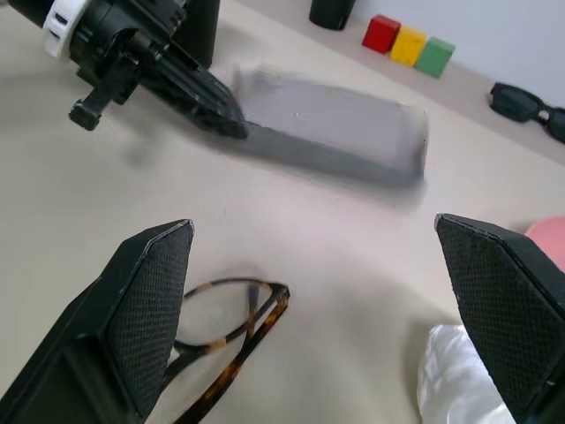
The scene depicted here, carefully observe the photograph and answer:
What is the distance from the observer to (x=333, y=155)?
28.3 cm

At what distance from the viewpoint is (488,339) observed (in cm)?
7.6

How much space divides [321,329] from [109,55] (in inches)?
7.58

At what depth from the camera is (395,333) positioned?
7.46 inches

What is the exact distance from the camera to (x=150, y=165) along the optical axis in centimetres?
23.4

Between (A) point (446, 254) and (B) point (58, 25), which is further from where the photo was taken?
(B) point (58, 25)

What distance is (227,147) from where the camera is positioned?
0.263 meters

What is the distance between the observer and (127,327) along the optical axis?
0.203 feet

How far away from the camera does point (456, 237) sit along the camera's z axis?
0.092 m

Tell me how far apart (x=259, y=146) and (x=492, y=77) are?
1.597 ft

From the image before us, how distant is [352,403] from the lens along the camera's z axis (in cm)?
15.9

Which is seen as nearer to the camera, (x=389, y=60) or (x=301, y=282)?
(x=301, y=282)

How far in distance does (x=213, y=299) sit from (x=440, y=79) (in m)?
0.506

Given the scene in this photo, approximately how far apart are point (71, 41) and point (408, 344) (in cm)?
25.0

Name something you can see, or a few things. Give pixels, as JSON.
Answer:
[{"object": "glasses", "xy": [224, 309]}]

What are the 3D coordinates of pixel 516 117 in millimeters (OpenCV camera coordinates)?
(321, -128, 466)

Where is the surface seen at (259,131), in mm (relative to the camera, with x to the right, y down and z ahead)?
(-14, -58, 250)

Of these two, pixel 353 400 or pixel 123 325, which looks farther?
pixel 353 400
